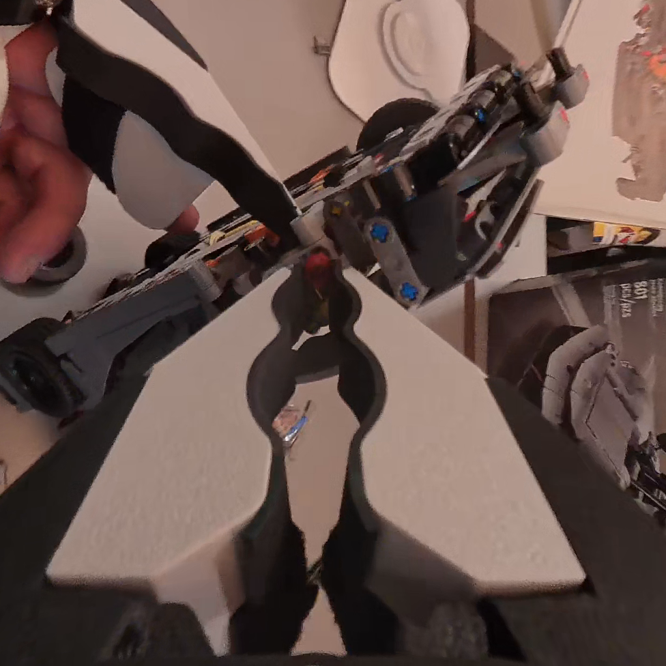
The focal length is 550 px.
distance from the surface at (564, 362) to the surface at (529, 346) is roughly 4.1 cm
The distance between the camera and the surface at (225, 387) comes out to 9.1 cm.
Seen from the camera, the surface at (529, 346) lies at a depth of 57.6 cm.
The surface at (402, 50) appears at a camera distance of 53.6 cm.
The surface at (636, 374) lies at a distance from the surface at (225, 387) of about 49.3 cm.
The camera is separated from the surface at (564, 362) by 54.4 cm.
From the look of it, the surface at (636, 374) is 49.3 cm from the camera.
